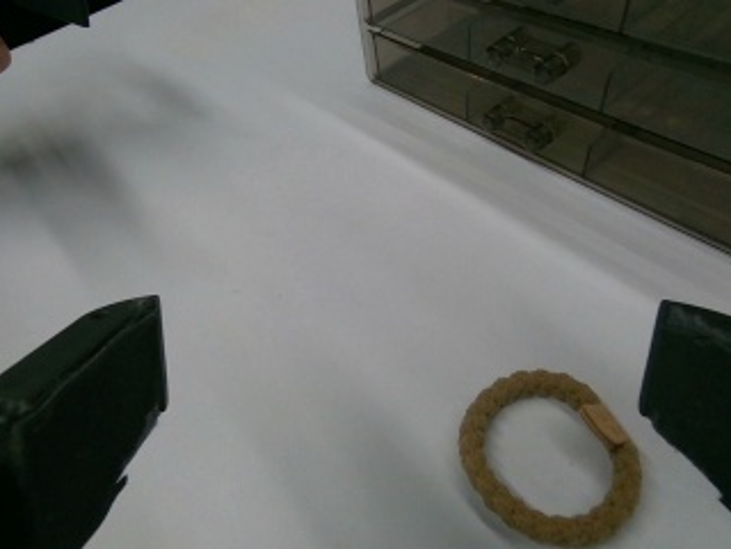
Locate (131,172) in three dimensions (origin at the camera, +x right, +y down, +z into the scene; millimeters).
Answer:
(-146, -63, 305)

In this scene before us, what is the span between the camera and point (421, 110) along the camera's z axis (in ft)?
0.960

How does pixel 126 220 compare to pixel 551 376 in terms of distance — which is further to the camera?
pixel 126 220

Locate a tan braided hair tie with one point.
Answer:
(549, 472)

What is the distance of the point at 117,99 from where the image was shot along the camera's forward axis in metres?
0.367

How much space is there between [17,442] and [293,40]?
1.252 feet

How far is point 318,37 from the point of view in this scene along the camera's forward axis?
36.9cm

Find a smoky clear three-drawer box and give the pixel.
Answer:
[622,104]

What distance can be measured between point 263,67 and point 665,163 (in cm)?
27.1

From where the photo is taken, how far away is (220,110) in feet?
1.087

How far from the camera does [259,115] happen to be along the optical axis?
31.9 centimetres

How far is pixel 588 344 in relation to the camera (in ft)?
0.612

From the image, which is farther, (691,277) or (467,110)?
(467,110)

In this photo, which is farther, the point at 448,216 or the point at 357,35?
the point at 357,35

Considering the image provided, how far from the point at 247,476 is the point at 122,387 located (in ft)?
0.415

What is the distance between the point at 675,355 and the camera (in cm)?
8.1

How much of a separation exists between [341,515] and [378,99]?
0.236 metres

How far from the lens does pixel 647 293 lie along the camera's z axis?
19.5 centimetres

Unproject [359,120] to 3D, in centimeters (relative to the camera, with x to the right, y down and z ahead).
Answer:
(-0.4, -9.2, 29.6)
